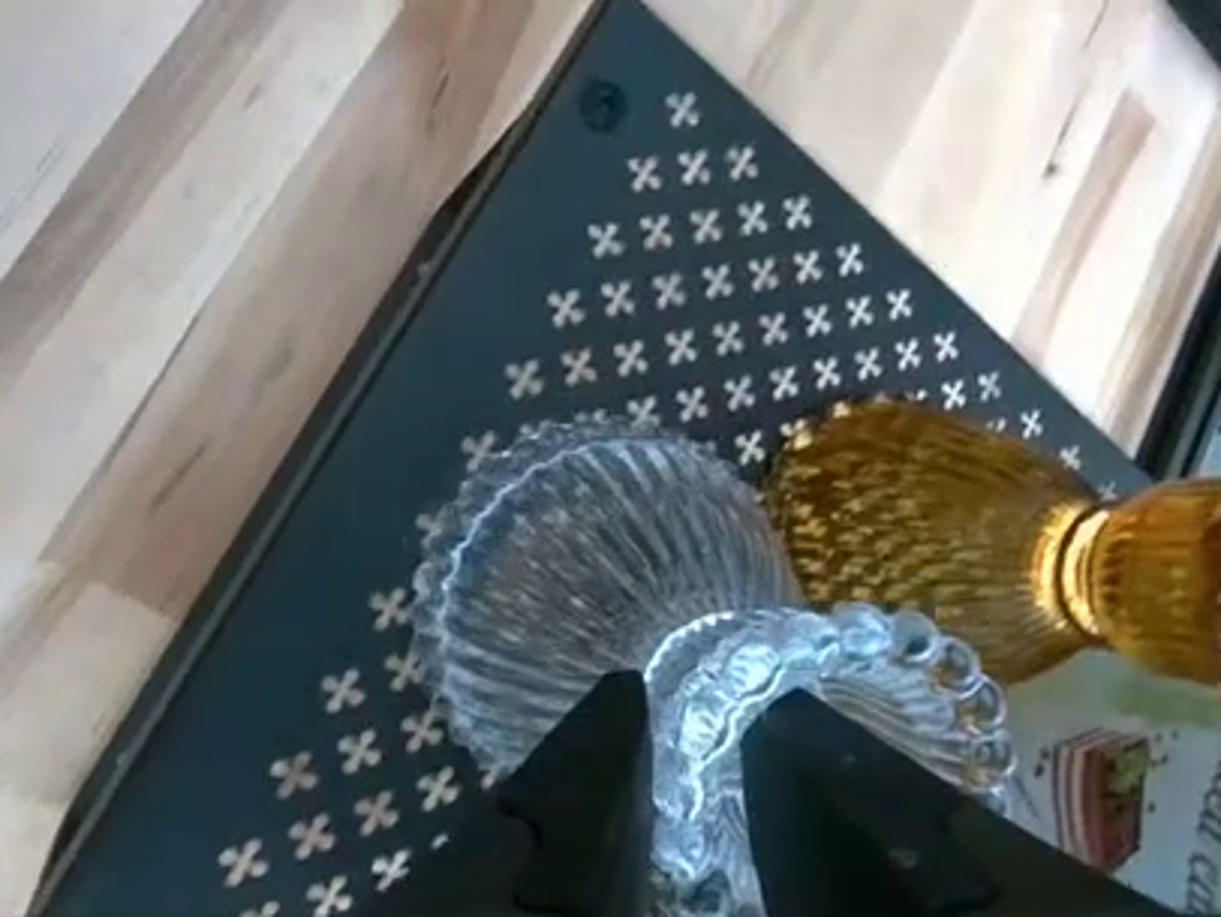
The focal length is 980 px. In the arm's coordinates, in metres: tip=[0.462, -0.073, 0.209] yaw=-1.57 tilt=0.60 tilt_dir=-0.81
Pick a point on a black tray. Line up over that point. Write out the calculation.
Black tray: pixel (344, 705)
Going straight down, the gripper lands at: (346, 627)
Error right in the picture ≈ -0.025 m
Error up in the picture ≈ -0.007 m
Picture right, in the arm's axes = (cos(yaw), sin(yaw)) = (cos(-1.57), sin(-1.57)) = (0.001, -1.000)
Picture up, in the arm's axes = (-sin(yaw), cos(yaw)) = (1.000, 0.001)
Move = error right × picture right + error up × picture up = -0.025 × (0.001, -1.000) + (-0.007) × (1.000, 0.001) = (-0.007, 0.025) m
Target = tip + move = (0.462, -0.073) + (-0.007, 0.025) = (0.455, -0.048) m
Distance to move = √((-0.007)² + 0.025²) = 0.026 m
Lined up to begin with (within 0.02 m)? 0.026 ≥ 0.02, so no
